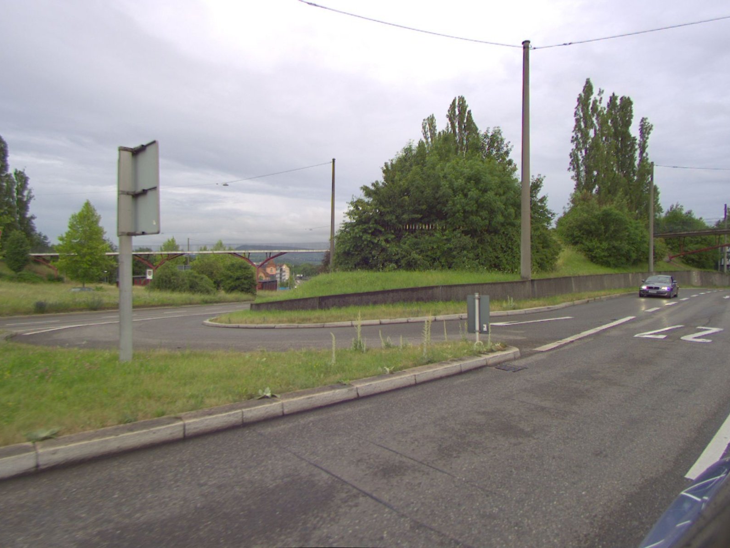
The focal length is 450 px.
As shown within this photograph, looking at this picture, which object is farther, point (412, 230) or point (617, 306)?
point (412, 230)

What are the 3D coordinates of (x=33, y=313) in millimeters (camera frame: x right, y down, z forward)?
(-19861, 2289, 25721)

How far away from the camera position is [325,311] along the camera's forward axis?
1760 centimetres

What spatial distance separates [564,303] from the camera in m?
20.9

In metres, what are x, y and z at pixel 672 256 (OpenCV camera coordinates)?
(38.67, -2.11, 60.22)

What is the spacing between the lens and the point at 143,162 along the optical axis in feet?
25.7

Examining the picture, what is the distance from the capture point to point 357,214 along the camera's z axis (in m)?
27.9

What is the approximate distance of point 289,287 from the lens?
23.9m

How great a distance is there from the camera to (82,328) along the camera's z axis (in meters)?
19.2

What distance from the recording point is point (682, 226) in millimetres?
68409

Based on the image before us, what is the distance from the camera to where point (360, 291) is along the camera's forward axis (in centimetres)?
1894

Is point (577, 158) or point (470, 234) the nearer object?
point (470, 234)

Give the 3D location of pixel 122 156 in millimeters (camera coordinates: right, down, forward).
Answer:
(-4307, -1999, 7737)

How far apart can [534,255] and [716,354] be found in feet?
59.9

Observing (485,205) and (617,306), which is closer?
(617,306)

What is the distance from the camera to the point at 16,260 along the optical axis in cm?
6945

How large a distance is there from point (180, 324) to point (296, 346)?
1271cm

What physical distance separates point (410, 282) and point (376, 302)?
192 centimetres

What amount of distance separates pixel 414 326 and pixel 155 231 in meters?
8.88

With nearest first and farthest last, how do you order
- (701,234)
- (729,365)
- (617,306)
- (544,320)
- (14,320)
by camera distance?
(729,365) → (544,320) → (617,306) → (14,320) → (701,234)

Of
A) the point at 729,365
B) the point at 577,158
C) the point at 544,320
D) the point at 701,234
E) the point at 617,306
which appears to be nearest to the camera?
the point at 729,365

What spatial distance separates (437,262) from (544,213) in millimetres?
9301

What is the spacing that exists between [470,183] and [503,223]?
119 inches
